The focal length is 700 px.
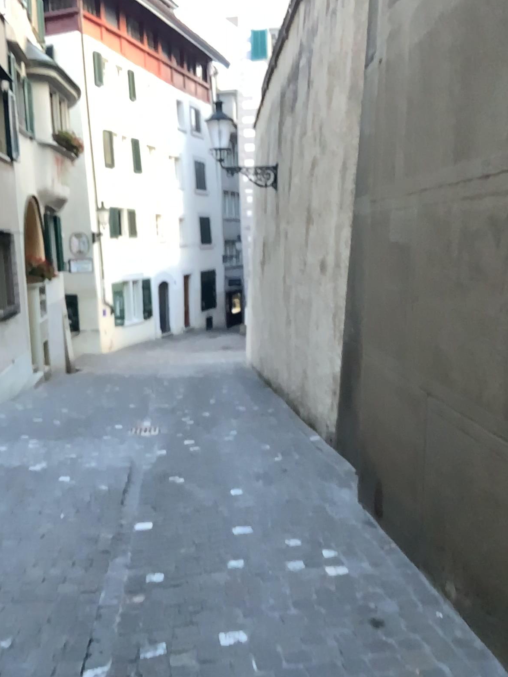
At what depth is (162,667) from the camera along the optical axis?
8.05ft

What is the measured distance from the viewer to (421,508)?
3.24 m

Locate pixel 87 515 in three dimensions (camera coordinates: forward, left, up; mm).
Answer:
(4266, 1031, -1096)

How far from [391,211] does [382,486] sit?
1.51 m

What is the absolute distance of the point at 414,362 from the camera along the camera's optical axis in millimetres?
3315

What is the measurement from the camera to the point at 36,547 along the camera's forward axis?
12.1 ft

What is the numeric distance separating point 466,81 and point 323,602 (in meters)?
2.17

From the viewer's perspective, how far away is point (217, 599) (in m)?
3.02

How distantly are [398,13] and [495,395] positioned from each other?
2.18 meters

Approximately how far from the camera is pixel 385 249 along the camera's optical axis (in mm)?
3773

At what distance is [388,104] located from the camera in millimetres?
3703

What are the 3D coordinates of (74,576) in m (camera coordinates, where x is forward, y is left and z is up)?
(3.31, 0.87, -1.15)

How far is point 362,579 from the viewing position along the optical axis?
317 cm

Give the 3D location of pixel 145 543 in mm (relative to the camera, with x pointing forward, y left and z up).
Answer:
(3756, 590, -1123)

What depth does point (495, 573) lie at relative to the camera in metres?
2.43

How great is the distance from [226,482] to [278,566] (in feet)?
4.95
